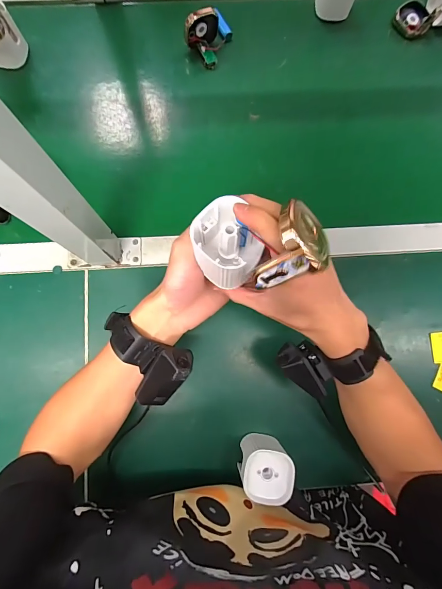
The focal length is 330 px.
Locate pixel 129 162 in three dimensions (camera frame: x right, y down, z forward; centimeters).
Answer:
(-13.7, -19.9, 47.7)

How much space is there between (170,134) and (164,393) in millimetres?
381

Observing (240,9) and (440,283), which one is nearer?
(440,283)

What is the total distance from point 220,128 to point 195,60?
11.9 cm

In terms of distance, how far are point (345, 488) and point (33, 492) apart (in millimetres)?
357

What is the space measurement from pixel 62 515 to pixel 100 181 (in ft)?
1.317

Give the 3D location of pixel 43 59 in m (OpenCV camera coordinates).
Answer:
(-0.284, -0.376, 0.498)

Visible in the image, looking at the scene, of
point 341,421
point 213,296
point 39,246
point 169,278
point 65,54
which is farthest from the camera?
point 65,54

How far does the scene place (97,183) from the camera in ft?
1.523

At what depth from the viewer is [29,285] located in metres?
0.437

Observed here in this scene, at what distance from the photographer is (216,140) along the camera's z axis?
0.493m

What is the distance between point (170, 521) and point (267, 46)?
0.658 meters

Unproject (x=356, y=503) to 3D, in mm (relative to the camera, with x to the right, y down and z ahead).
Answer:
(153, 236, 389)

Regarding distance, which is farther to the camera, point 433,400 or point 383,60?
point 383,60

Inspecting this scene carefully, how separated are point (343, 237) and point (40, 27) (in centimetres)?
58.9

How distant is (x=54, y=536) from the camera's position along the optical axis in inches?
10.43

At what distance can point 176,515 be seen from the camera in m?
0.304

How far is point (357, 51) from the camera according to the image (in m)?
0.538

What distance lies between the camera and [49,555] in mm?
244

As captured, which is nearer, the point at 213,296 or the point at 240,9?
the point at 213,296

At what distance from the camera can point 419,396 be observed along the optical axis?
17.93 inches

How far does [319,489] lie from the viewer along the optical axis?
0.449 metres

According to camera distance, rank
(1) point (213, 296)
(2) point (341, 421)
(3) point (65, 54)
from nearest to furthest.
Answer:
(1) point (213, 296), (2) point (341, 421), (3) point (65, 54)
